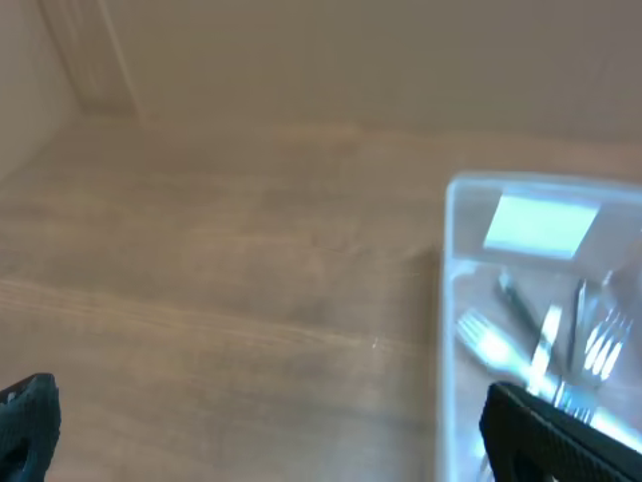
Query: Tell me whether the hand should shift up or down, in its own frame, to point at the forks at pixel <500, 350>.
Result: Down.
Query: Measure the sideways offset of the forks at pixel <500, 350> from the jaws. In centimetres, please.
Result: 19.8 cm right.
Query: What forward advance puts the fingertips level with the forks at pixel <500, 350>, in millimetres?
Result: 228 mm.
